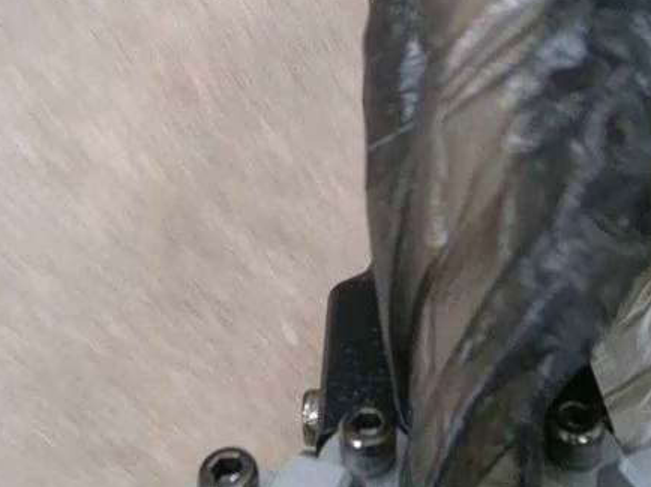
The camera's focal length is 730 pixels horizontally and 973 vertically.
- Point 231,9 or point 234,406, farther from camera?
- point 231,9
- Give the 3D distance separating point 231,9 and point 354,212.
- approx. 120 mm
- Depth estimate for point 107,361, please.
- approx. 350 mm
